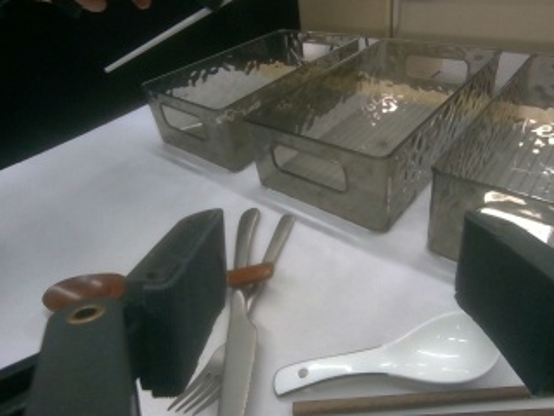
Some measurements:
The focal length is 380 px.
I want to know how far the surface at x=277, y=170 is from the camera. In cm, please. 36.2
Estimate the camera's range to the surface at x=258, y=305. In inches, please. 11.1
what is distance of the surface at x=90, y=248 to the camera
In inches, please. 14.5
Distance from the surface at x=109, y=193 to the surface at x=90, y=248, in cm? 8.9
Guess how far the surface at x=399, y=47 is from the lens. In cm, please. 47.3
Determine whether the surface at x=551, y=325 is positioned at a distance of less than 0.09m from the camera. yes
